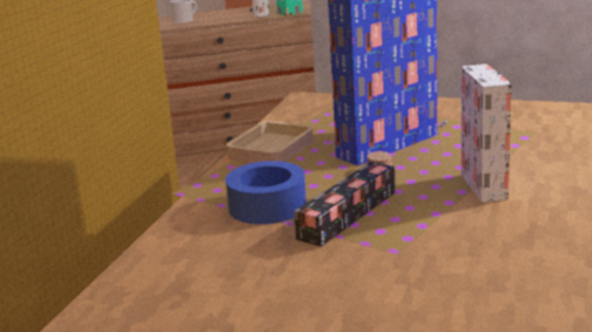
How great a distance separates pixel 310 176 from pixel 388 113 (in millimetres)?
165

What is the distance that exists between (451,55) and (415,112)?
449mm

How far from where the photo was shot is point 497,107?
1.112m

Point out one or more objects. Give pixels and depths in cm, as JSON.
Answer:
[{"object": "box", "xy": [485, 131], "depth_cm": 112.3}, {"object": "tray", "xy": [270, 142], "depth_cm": 142.6}]

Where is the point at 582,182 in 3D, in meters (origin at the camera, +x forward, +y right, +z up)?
(1.205, 0.414, -0.024)

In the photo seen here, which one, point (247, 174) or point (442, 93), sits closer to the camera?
point (247, 174)

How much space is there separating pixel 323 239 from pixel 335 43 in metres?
0.344

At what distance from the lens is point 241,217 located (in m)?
1.152

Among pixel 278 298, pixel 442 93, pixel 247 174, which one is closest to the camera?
pixel 278 298

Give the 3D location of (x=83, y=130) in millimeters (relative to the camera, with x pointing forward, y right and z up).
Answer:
(1507, -388, 64)

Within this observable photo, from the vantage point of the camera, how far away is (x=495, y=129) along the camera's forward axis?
3.686ft

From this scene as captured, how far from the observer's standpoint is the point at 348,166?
1316 mm

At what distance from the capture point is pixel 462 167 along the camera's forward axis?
4.077ft

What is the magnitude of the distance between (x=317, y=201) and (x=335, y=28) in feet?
0.991

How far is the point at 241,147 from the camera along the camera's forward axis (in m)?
1.357

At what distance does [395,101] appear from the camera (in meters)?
1.327

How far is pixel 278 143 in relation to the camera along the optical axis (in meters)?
1.418

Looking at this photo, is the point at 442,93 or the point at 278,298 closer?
the point at 278,298
